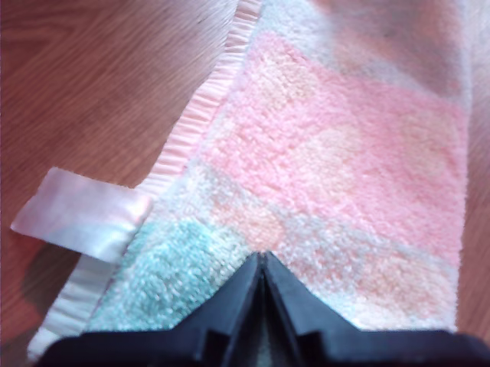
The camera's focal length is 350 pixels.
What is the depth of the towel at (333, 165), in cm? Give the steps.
Physical size ~ 14.0 cm
Endpoints: (155, 165), (465, 165)
Apparent size = 465 - 155 = 310 px
Depth = focal length * physical size / apparent size = 350 * 14.0 / 310 = 15.8 cm
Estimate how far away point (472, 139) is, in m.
0.184
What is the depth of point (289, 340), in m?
0.081
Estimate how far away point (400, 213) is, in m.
0.143
